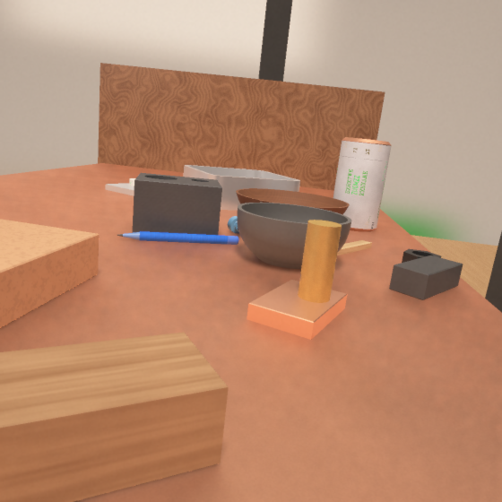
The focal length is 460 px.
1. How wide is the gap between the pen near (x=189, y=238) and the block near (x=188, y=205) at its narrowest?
1.1 centimeters
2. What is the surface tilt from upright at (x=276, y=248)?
28 deg
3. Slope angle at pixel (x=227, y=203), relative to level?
90 deg
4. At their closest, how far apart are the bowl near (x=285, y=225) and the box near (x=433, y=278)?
5.0 centimeters
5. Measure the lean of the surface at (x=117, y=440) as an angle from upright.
0 deg
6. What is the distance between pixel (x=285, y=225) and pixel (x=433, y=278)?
12.5 centimeters
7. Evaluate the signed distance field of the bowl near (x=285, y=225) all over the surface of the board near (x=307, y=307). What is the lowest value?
4.9 centimeters
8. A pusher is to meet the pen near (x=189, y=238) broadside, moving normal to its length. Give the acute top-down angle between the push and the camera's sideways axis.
74 deg
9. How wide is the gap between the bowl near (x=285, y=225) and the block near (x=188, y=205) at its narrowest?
3.5 centimeters
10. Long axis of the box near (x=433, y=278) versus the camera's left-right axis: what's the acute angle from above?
45 deg
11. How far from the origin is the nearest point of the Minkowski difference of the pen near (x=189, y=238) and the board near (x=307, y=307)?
13.9 centimeters
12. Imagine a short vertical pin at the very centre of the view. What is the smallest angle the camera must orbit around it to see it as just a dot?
76 deg
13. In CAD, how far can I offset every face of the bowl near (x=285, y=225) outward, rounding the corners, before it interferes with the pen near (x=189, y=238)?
1.9 centimeters
